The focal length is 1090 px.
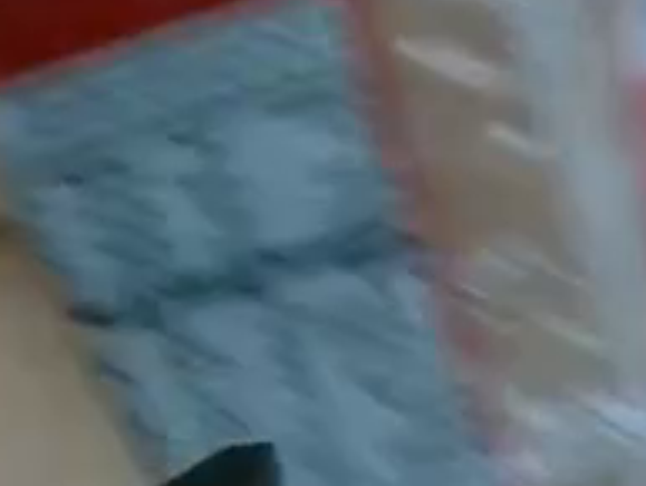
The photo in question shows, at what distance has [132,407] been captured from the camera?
0.411 ft

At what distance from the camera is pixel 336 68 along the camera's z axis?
118mm

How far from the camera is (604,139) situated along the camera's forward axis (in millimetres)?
126

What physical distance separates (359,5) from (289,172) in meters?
0.019

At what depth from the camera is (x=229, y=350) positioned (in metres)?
0.125

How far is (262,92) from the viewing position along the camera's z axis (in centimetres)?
11.6

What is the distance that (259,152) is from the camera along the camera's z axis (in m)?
0.117

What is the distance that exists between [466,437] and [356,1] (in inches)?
2.18

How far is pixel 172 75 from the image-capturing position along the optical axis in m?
0.114

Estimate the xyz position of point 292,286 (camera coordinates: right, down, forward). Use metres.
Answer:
(-0.003, 0.005, 0.124)

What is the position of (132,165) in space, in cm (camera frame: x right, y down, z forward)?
(-1.9, -0.8, 11.6)

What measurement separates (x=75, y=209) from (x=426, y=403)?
0.155 feet

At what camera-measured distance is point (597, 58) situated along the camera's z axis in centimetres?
12.3

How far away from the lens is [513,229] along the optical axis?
12.9cm

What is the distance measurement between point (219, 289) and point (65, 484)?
0.031 metres

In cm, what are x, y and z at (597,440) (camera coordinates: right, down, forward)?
(3.6, 2.6, 14.0)

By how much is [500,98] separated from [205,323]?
0.042 meters
